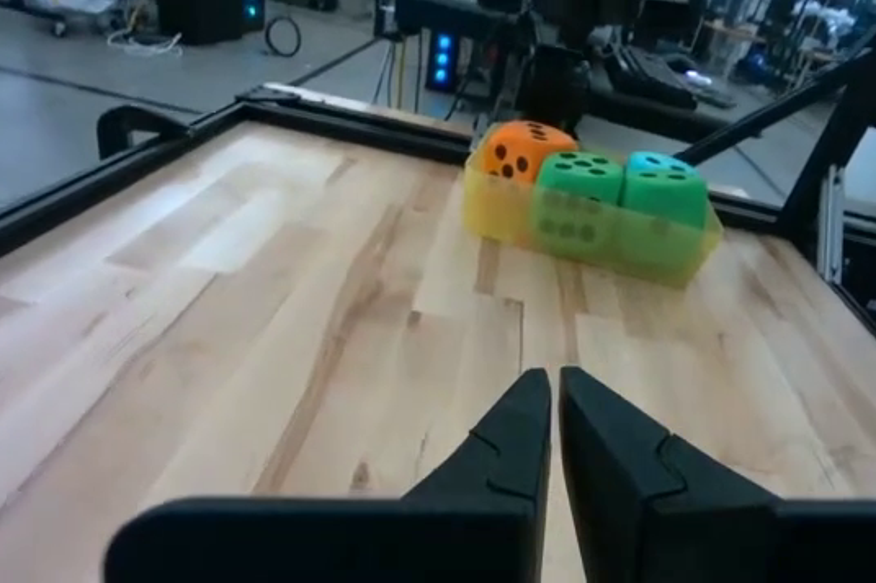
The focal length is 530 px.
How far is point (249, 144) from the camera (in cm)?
59.6
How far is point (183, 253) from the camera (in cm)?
40.3
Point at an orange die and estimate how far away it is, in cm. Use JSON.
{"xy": [523, 142], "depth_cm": 55.4}
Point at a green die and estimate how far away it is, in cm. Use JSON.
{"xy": [664, 193], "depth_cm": 49.0}
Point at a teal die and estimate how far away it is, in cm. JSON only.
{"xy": [581, 177], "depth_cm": 48.9}
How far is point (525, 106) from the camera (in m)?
0.64
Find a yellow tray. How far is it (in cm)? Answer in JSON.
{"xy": [625, 240], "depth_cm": 50.4}
